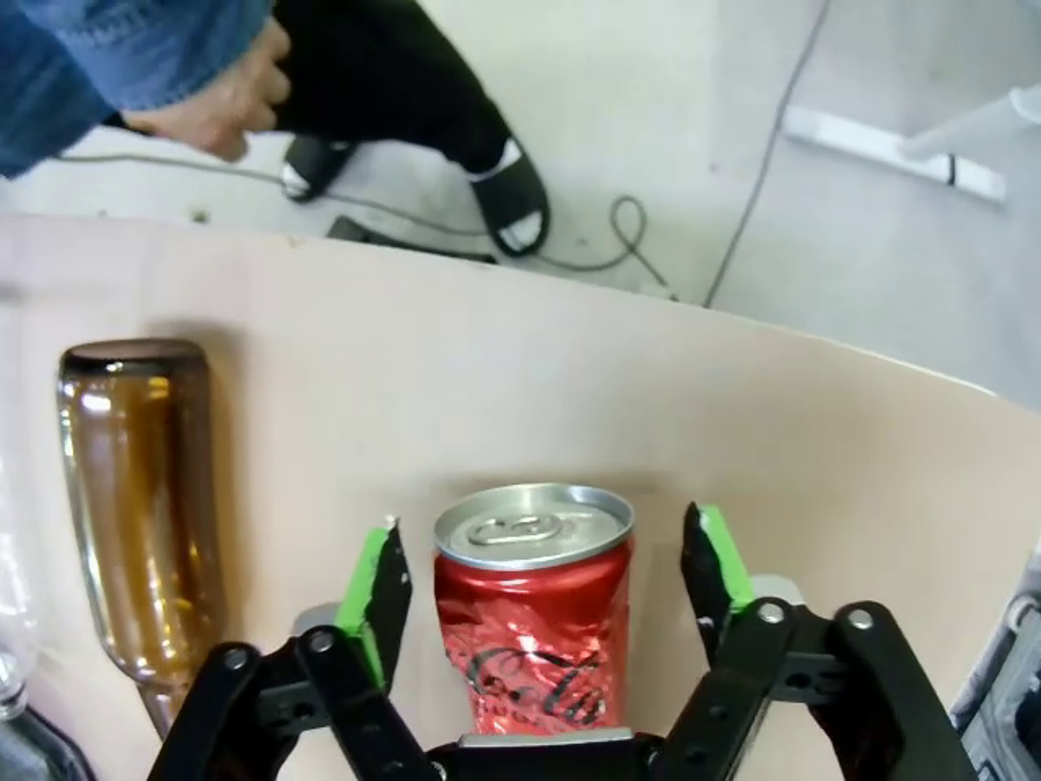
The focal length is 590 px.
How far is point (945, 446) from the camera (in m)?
0.136
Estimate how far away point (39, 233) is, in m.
0.201
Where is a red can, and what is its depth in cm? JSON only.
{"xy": [532, 619], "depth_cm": 13.5}
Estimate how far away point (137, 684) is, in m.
0.188
